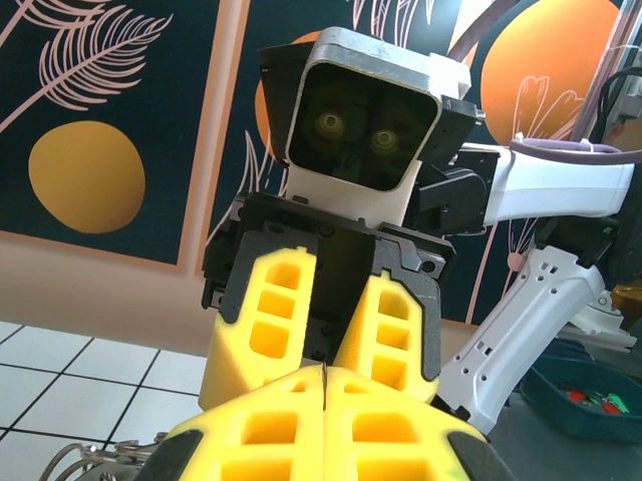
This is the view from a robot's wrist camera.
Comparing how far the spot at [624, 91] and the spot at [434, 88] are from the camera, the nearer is the spot at [434, 88].
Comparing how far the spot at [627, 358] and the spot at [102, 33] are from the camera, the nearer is the spot at [102, 33].
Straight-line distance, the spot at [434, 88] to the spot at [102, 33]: 63.2 cm.
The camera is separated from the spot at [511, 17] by 61.6 cm.
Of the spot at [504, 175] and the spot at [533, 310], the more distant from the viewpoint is the spot at [533, 310].
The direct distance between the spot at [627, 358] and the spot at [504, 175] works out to 117.4 cm.
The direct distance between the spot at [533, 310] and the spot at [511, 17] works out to 48.9 cm.
